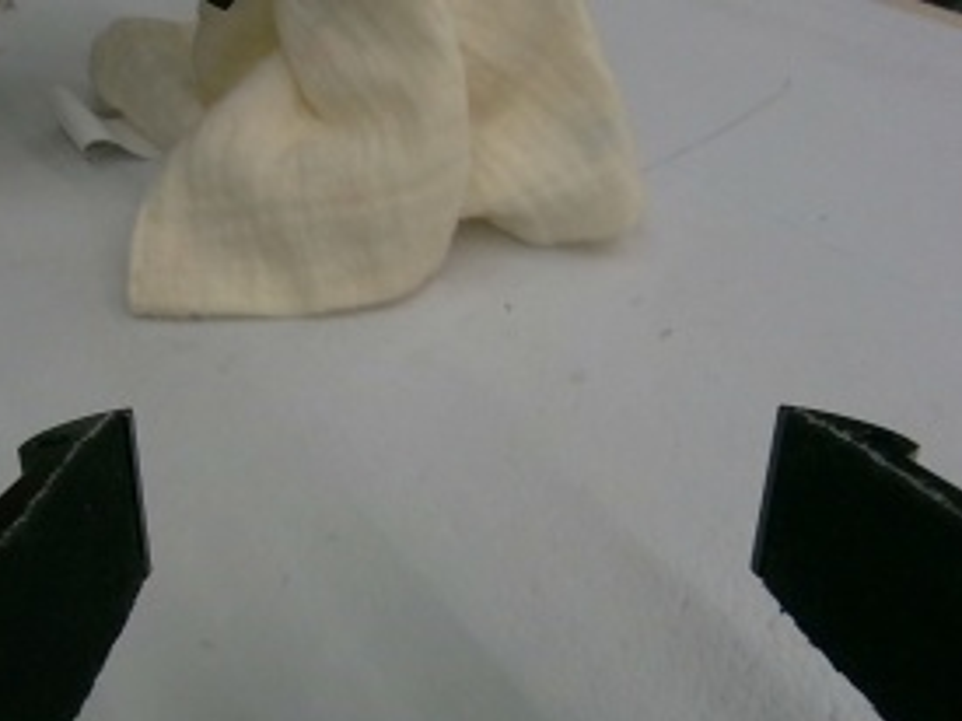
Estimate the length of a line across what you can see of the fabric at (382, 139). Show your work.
Actual size: about 13.5 cm
Opposite edges: (163, 176), (618, 100)
Size in pixels = sqrt((618 - 163)^2 + (176 - 100)^2) = 461 px
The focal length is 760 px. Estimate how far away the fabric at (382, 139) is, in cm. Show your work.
Distance from the camera = focal length * actual size / size in pixels = 760 * 13.5 / 461 = 22.3 cm
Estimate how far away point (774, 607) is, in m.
0.156
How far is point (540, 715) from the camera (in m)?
0.142
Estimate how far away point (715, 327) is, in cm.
21.4
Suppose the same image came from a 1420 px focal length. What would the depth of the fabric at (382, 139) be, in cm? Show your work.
Distance from the camera = focal length * actual size / size in pixels = 1420 * 13.5 / 461 = 41.6 cm
